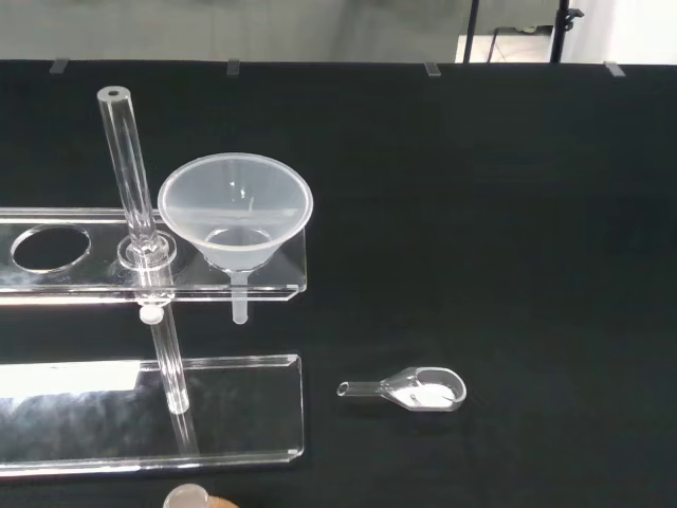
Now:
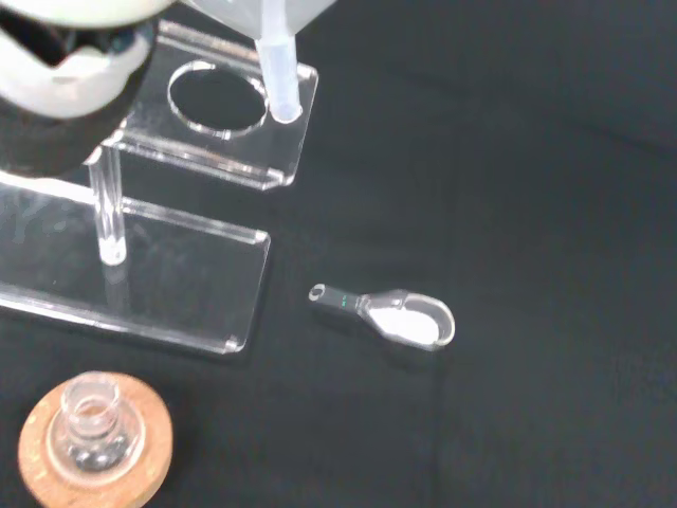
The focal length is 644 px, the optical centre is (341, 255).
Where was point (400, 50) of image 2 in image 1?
[358, 187]
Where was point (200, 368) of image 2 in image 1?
[270, 477]
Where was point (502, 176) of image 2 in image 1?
[470, 258]
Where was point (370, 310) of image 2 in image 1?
[391, 391]
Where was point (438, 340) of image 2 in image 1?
[455, 399]
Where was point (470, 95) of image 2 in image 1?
[424, 205]
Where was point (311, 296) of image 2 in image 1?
[339, 393]
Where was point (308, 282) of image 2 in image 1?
[335, 383]
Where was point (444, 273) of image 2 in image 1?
[447, 347]
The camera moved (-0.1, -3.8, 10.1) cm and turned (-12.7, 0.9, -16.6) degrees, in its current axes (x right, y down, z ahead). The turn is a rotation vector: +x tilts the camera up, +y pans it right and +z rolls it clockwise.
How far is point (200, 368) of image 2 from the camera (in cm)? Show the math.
In image 1: (270, 477)
Lens distortion: small
With the camera's turn undone = (270, 477) rotated by (12.7, -0.9, 16.6) degrees = (225, 299)
Parallax in y = 299 - 368 = -69 px
Pixels from centre = 299 - 255 = 44 px
Depth = (focal length * move down - pixels from centre * move ahead) / parallax = (644 * (-3.8) - 44 * 10.1) / (-69) = (-2447.2 - 444.4) / (-69) = -2891.6 / (-69) = 41.9 cm
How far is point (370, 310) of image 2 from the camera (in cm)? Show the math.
In image 1: (391, 391)
Lens distortion: small
With the camera's turn undone = (391, 391) rotated by (12.7, -0.9, 16.6) degrees = (360, 255)
Parallax in y = 255 - 310 = -55 px
Pixels from centre = 255 - 255 = 0 px
Depth = (focal length * move down - pixels from centre * move ahead) / parallax = (644 * (-3.8) - 0 * 10.1) / (-55) = (-2447.2 - 0) / (-55) = -2447.2 / (-55) = 44.5 cm
